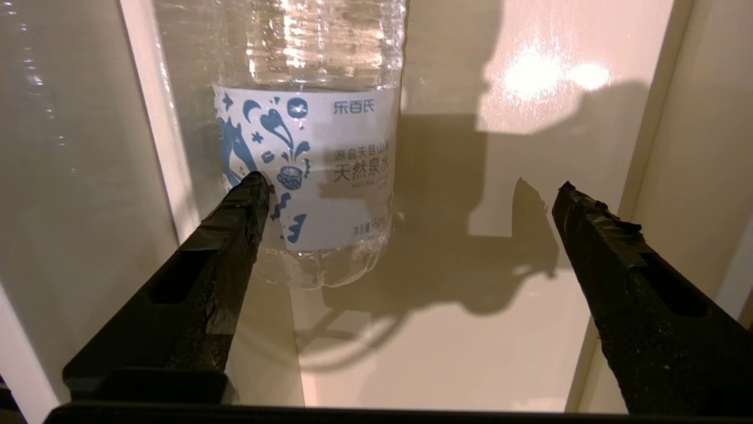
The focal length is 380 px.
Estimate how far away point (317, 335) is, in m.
0.229
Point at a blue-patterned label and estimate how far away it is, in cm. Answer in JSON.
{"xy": [309, 137], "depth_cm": 12.7}
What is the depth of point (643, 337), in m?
0.080
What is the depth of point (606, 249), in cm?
9.7
